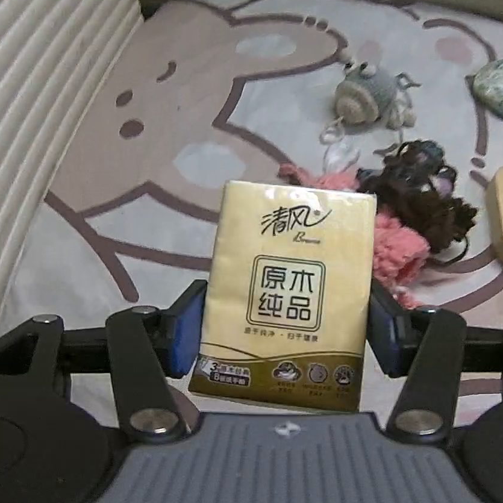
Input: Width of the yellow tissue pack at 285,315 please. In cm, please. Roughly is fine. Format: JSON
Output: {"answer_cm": 5}
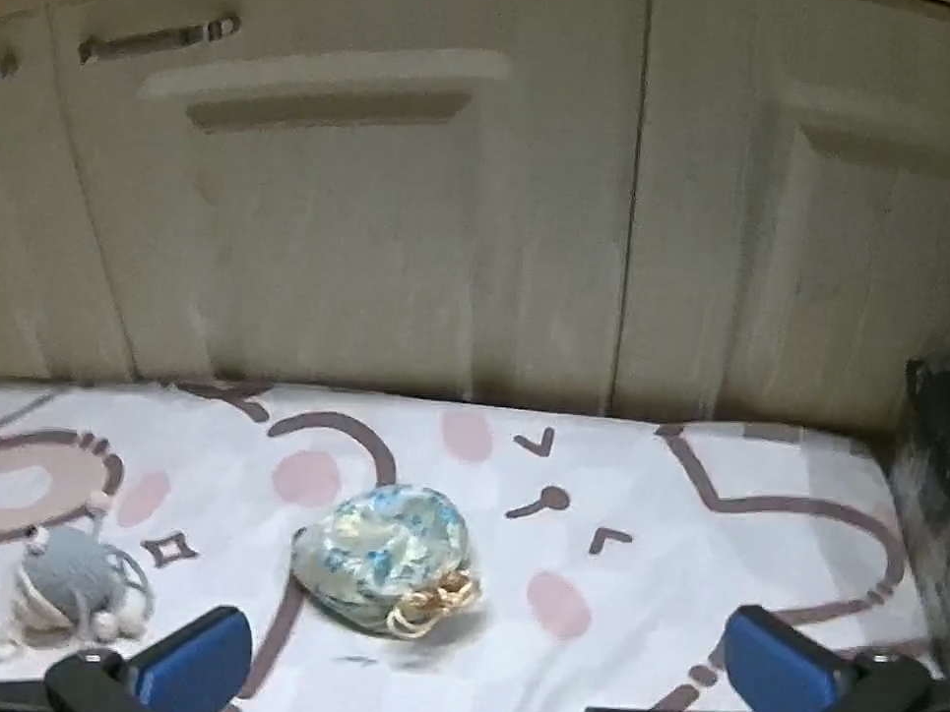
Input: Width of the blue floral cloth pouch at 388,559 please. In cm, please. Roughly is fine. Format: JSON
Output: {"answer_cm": 8}
